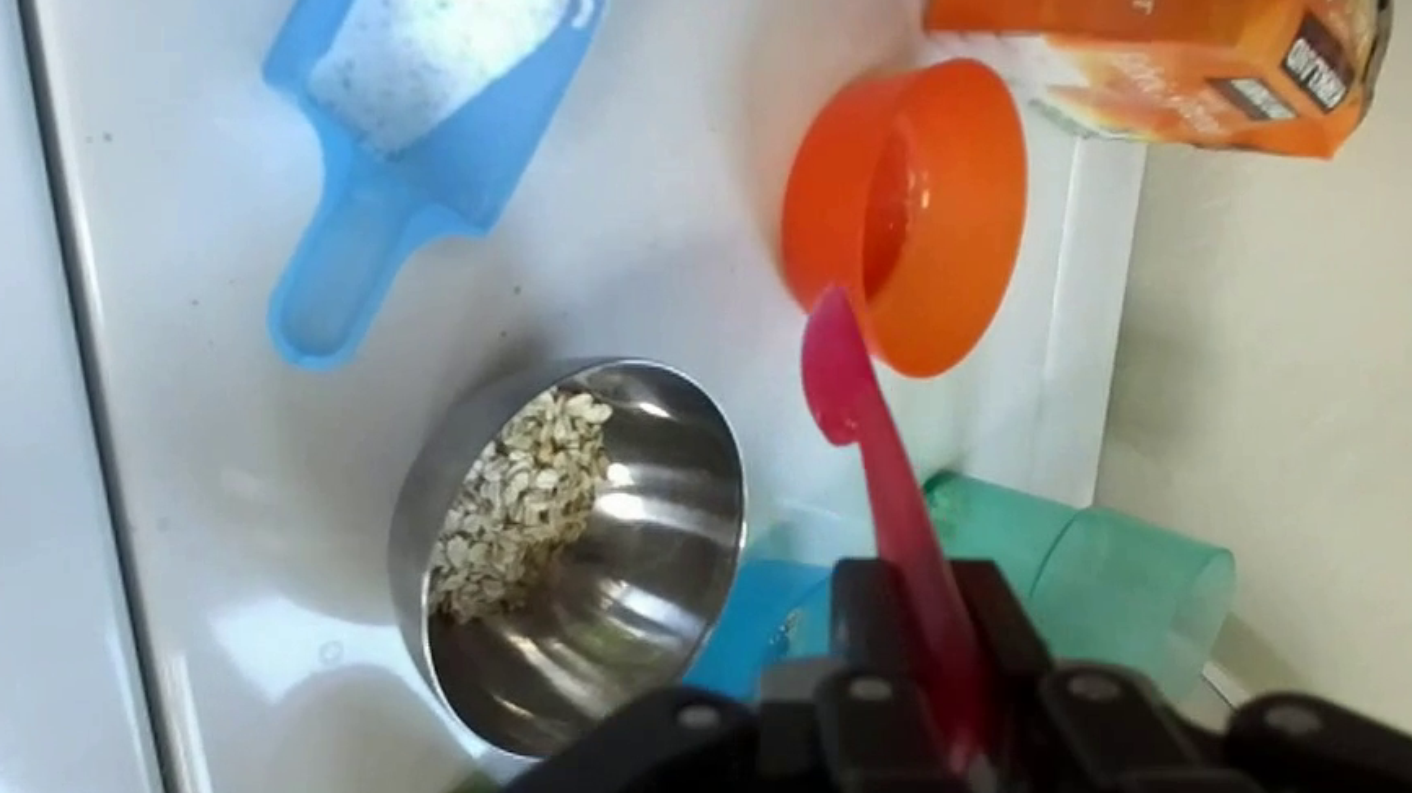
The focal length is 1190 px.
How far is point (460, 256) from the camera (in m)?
0.355
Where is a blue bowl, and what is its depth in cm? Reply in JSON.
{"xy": [754, 621], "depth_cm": 48.2}
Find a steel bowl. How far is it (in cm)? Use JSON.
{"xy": [657, 573], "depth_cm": 39.9}
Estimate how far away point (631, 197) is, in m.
0.396
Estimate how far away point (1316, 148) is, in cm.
54.5
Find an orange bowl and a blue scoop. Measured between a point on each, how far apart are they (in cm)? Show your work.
Orange bowl: at (958, 233), depth ≈ 50.5 cm
Blue scoop: at (359, 249), depth ≈ 28.6 cm
Offset across the image ≈ 20.0 cm
Depth offset = 50.5 - 28.6 = 21.9 cm
Distance = √(offset across the image² + depth offset²) = √(20.0² + 21.9²) = 29.7 cm
